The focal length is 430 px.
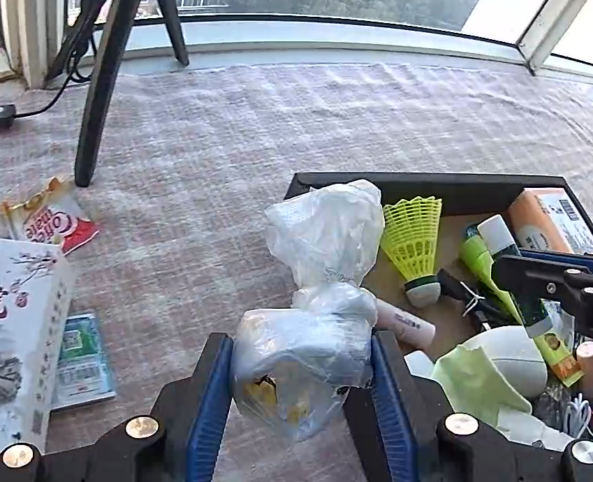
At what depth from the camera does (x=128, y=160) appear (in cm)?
31.8

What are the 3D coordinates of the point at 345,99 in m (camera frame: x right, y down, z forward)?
(0.053, -0.155, 0.451)

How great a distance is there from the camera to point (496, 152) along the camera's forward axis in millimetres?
499

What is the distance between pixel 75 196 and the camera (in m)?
0.281

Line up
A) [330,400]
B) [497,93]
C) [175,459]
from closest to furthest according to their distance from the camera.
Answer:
1. [175,459]
2. [330,400]
3. [497,93]

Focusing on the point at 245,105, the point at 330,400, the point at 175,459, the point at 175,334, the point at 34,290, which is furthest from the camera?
the point at 245,105

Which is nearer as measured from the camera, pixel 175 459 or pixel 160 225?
pixel 175 459

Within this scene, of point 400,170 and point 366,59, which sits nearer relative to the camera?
point 400,170

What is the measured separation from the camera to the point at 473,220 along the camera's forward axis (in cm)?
39.3

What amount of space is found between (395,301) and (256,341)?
216 millimetres

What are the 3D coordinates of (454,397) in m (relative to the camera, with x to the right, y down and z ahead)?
(0.100, 0.101, 0.249)

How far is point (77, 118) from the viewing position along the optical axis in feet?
1.072

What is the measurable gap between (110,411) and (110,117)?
0.791 feet

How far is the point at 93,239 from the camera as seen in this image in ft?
0.890

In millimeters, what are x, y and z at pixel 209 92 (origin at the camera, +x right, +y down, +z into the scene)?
(-84, -143, 393)

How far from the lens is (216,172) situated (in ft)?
1.109

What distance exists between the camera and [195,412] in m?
0.085

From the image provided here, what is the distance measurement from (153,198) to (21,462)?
260mm

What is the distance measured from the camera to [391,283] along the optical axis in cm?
31.9

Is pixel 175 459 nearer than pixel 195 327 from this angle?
Yes

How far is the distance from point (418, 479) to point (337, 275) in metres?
0.067

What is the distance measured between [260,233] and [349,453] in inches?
6.57

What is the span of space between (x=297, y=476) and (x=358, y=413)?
0.173 ft
